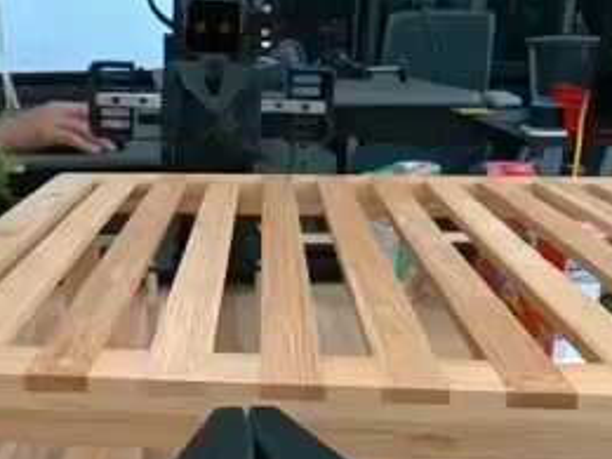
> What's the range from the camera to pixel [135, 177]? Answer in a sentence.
The range from the camera to pixel [135, 177] is 39.3 centimeters.
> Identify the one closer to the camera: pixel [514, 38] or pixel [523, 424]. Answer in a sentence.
Between pixel [514, 38] and pixel [523, 424], the one more in the foreground is pixel [523, 424].
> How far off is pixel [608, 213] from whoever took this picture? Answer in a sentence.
Pixel [608, 213] has a depth from the camera of 34.4 centimeters.
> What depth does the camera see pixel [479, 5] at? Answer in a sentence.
From the viewpoint of this photo, pixel [479, 5] is 391.4 centimeters away.
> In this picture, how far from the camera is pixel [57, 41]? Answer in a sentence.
Seen from the camera, pixel [57, 41] lies at a depth of 382.0 centimeters.
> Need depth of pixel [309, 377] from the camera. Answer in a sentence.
The distance from the camera to pixel [309, 377] is 17.4 centimeters.
